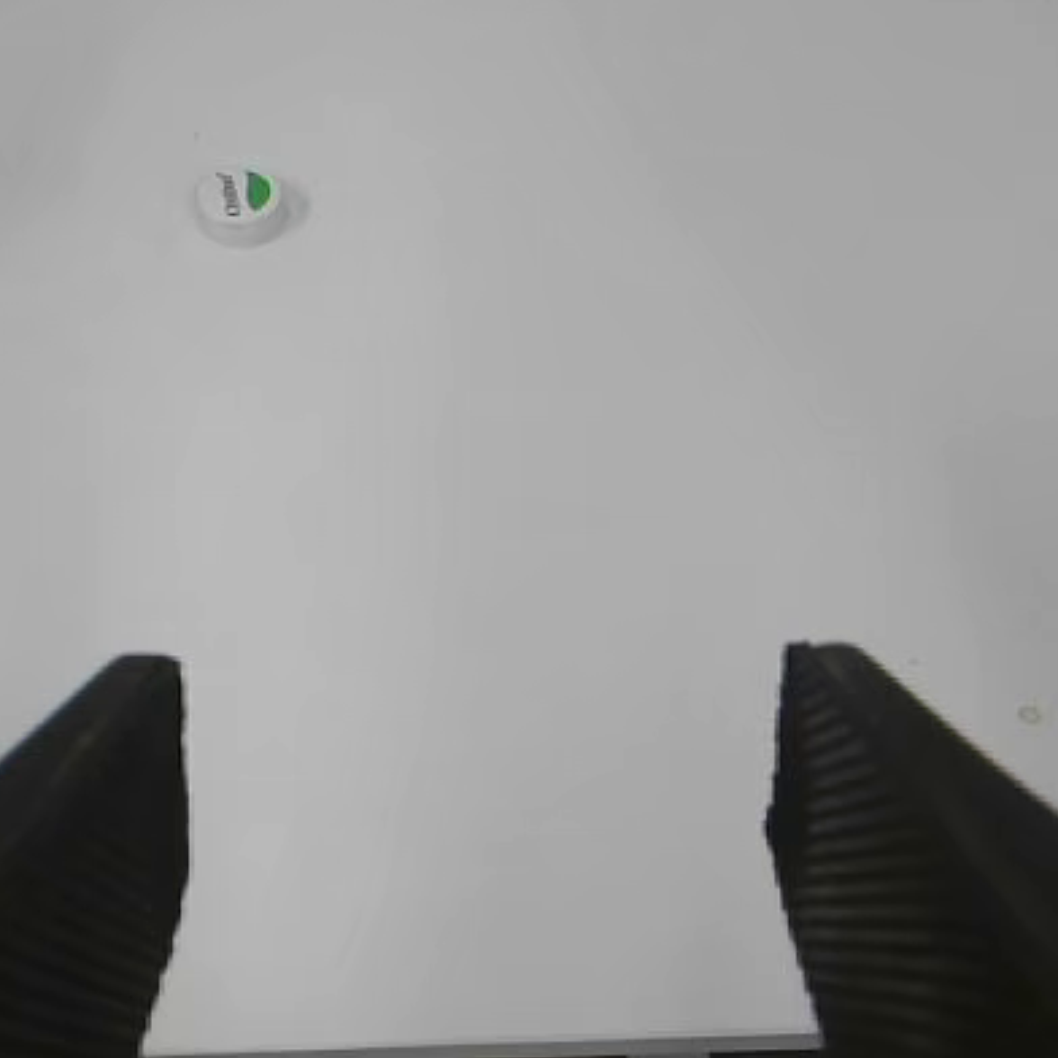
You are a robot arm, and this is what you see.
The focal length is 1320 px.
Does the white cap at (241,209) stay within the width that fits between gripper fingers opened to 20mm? No
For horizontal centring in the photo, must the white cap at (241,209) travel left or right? right
